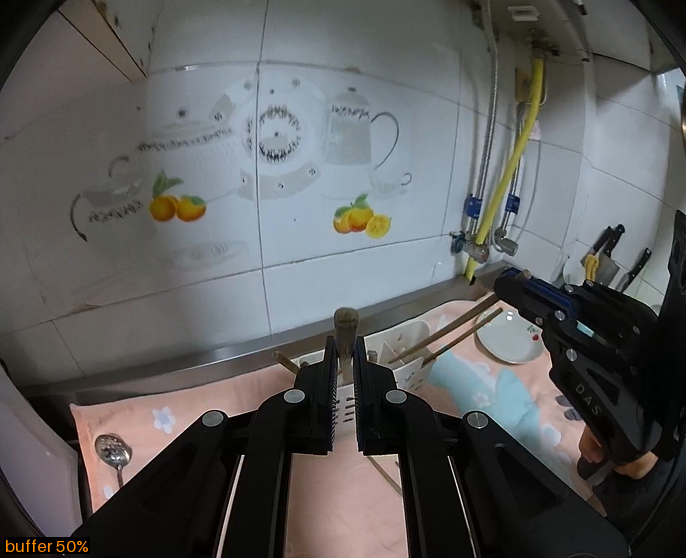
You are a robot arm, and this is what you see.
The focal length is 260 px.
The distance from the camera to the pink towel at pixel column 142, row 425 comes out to 26.1 cm.
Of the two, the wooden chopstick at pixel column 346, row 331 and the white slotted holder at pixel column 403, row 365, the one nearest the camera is the wooden chopstick.
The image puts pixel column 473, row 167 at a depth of 43.4 cm.
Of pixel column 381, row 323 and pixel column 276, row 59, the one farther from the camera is pixel column 381, row 323.
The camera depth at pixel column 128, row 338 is 25.7 cm.
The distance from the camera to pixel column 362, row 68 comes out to 25.5 cm.
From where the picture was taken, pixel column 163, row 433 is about 27.6 cm away.
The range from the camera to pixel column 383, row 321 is 45.7 cm.
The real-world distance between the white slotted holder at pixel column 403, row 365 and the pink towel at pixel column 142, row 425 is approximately 39.7 cm.
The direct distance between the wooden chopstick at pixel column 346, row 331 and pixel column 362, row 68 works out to 31.6 cm.
